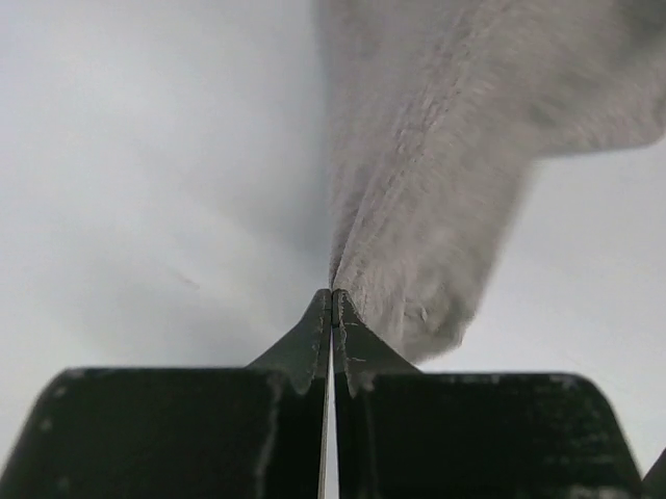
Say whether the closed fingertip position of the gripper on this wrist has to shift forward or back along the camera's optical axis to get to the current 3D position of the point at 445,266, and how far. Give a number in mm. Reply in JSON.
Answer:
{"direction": "forward", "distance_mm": 109}

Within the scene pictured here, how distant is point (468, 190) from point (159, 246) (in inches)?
8.65

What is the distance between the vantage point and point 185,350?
11.28 inches

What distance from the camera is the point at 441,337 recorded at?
0.847ft

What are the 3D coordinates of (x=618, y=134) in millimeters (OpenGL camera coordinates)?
(167, 65, -244)

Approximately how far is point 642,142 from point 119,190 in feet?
1.155

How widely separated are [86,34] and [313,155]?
207 millimetres

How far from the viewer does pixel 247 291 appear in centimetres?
28.3

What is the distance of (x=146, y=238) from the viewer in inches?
11.66

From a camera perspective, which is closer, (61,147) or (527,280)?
(527,280)

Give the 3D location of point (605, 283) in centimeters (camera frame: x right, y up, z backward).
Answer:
(16.1, -2.5, -24.6)

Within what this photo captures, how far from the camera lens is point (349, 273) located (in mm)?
264

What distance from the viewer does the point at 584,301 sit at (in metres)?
0.247

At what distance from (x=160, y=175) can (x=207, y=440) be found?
0.301 m

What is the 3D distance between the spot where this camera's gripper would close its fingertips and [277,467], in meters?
0.111

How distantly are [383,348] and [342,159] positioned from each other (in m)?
0.198

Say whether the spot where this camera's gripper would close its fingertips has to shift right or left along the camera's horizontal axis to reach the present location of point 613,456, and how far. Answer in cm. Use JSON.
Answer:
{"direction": "right", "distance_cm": 2.2}

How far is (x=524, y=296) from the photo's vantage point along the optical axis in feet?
0.828

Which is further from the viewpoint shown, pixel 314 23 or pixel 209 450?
pixel 314 23

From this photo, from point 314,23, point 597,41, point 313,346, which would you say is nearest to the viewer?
point 313,346

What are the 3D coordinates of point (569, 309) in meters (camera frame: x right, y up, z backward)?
(0.141, -0.041, -0.248)

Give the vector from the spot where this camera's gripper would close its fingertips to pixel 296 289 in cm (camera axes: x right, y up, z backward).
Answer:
(-2.9, -1.4, -12.8)

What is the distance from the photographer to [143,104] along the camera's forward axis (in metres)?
0.302

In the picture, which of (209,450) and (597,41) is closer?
(209,450)

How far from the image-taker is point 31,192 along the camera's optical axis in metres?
0.314

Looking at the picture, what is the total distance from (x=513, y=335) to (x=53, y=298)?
33.4cm

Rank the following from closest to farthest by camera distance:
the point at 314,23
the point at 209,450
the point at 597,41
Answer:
1. the point at 209,450
2. the point at 597,41
3. the point at 314,23
